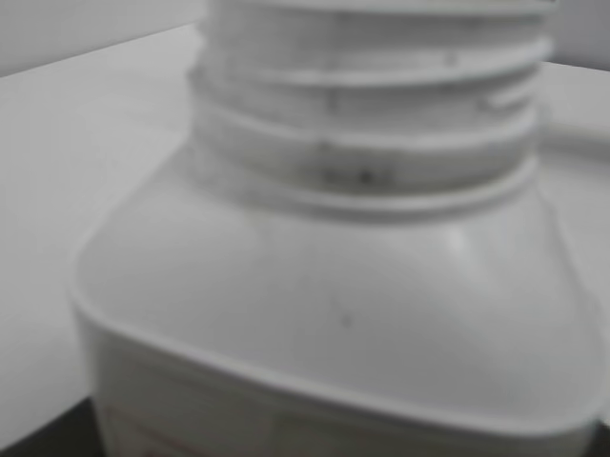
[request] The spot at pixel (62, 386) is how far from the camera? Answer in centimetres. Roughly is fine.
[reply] Looks like 14 cm.
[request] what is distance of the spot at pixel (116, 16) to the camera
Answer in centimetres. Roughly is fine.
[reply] It's 47 cm away.
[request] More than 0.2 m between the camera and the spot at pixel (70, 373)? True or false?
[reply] False
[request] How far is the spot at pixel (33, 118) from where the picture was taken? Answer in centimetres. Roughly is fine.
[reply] Close to 30 cm.
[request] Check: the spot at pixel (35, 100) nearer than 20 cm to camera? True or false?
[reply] False
